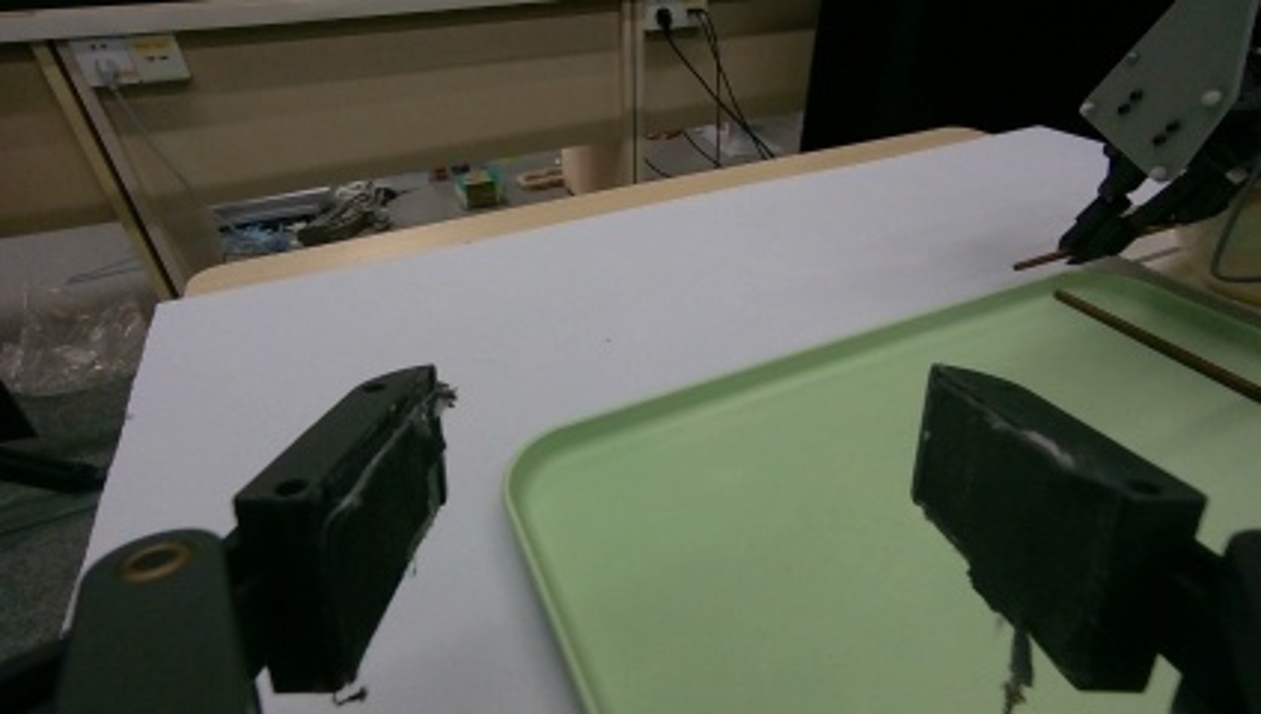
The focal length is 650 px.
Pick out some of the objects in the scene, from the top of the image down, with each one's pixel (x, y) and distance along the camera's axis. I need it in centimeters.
- white power outlet: [129, 58], 128.3 cm
- beige container: [584, 168], 214.2 cm
- clear plastic bag: [72, 361], 152.0 cm
- light green tray: [753, 539], 24.4 cm

